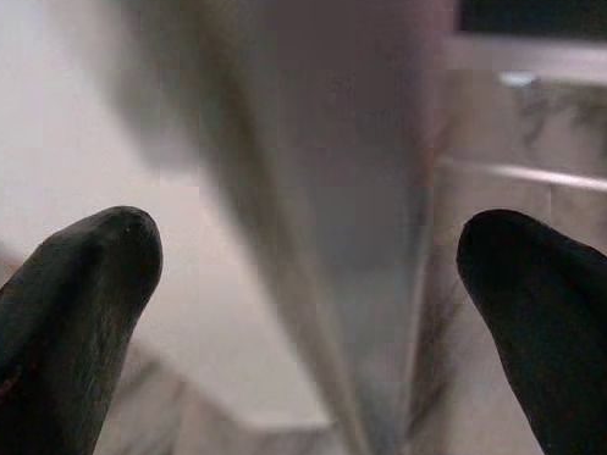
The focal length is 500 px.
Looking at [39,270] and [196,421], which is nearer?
[39,270]

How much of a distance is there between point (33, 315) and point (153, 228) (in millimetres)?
41

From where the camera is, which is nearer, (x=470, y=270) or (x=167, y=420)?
(x=470, y=270)

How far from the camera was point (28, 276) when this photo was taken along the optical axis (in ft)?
0.23

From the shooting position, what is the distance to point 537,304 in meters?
0.08

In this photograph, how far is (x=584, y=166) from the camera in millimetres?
826

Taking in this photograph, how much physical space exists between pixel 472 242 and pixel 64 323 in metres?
0.07

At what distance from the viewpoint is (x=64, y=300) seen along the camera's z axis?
65 mm

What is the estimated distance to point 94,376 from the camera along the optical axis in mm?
73

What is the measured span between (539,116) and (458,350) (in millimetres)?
433

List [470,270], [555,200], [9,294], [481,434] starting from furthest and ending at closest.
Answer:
[555,200] → [481,434] → [470,270] → [9,294]

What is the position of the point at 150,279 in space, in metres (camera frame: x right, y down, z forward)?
(-0.031, 0.011, 0.101)

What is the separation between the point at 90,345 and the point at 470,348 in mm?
724

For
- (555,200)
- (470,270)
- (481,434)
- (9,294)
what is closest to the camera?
(9,294)

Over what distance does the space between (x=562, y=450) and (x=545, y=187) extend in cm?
86.4

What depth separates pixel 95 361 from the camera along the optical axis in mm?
73

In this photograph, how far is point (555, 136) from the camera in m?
0.85

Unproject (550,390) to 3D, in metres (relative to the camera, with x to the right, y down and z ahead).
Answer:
(0.036, 0.024, 0.077)

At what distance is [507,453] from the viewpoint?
0.66 m

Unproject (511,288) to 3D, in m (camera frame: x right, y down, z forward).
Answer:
(0.035, 0.010, 0.086)

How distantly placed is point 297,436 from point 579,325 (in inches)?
27.25

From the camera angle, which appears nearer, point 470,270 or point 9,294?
point 9,294

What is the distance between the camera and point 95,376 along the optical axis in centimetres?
7.3
